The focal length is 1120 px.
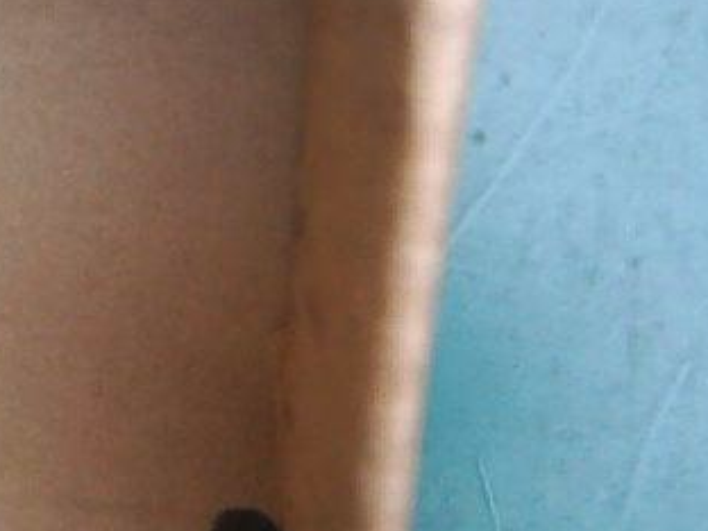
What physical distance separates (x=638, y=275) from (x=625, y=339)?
10mm

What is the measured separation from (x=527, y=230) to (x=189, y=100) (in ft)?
0.181

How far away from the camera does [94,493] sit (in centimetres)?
17.3

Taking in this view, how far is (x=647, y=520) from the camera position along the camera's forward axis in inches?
7.17

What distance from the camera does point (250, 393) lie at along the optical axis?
173mm

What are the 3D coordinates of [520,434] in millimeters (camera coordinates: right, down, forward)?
(26, 27, 178)

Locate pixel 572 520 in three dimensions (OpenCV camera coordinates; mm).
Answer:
(35, 41, 181)

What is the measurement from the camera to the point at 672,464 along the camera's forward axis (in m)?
0.181

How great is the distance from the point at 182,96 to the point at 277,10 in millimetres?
19

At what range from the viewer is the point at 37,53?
16.4cm

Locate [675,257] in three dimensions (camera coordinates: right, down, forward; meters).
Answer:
(0.049, -0.001, 0.177)

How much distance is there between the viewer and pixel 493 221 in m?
0.173

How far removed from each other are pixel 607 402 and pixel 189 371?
6.6cm

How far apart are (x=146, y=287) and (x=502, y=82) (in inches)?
2.44

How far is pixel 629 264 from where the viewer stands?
176 mm

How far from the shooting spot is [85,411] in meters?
0.171

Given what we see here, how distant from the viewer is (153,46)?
165 millimetres

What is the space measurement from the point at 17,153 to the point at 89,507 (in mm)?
56
